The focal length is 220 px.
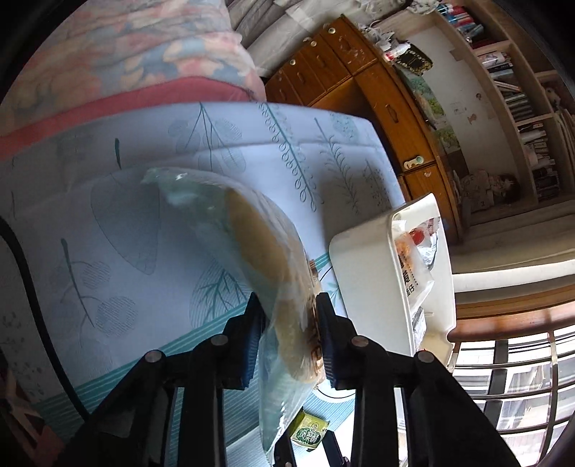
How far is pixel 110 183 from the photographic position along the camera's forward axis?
12.2 centimetres

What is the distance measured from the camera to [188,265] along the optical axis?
0.15 meters

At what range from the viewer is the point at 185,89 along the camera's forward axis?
33.4 centimetres

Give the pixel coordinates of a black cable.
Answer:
(32, 287)

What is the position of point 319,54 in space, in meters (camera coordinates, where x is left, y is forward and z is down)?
(-0.166, 0.767, -0.913)

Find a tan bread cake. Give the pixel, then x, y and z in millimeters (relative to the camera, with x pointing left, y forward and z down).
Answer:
[266, 266], at (9, 100, 10)

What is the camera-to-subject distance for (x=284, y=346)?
8.6cm

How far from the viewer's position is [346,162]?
1.013 feet

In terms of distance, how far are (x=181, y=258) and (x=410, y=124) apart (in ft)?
2.94

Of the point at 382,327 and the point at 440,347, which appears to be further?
the point at 440,347

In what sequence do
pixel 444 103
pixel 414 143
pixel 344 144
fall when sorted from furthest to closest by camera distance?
pixel 444 103, pixel 414 143, pixel 344 144

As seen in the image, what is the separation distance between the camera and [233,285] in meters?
0.17

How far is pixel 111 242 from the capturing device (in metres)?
0.12

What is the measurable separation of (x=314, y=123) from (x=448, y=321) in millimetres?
435

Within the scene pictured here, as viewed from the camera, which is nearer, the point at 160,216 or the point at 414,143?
the point at 160,216

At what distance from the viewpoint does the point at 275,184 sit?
22.2 cm

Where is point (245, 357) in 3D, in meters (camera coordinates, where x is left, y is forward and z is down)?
(0.014, 0.069, 0.040)

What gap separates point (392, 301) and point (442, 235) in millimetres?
226

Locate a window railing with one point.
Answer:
[503, 377]

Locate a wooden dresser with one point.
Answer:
(359, 93)

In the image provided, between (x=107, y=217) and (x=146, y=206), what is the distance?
32mm
